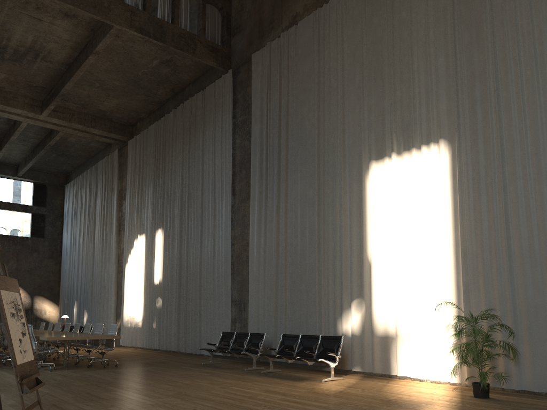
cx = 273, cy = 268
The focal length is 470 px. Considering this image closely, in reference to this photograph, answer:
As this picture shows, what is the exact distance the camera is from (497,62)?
7933mm

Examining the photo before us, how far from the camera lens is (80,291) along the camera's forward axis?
23.3 metres

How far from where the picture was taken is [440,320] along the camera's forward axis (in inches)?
329

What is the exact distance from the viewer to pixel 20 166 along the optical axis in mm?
24817

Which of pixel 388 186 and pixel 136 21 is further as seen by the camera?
pixel 136 21

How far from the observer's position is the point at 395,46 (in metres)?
9.60

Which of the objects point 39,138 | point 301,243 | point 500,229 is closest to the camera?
point 500,229

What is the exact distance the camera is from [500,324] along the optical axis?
693 cm

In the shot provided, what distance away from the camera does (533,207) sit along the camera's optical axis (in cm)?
731

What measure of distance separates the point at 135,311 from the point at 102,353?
6988 millimetres

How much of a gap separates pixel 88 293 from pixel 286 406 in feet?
61.1

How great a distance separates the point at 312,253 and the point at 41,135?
641 inches

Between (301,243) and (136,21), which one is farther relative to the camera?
(136,21)

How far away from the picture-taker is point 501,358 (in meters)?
7.51

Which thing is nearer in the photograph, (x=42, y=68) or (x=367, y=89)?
(x=367, y=89)

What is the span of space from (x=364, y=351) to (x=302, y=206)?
151 inches

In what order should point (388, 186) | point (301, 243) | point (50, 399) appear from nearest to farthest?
point (50, 399), point (388, 186), point (301, 243)

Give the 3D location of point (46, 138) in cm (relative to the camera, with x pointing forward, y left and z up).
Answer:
(2105, 1017, 585)

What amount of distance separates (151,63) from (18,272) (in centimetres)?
1577

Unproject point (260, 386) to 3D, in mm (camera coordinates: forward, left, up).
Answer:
(8050, 224, -2030)

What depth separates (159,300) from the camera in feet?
54.7

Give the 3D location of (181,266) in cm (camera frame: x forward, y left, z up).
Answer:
(1576, 309, 6)

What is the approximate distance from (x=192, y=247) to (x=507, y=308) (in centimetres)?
1009
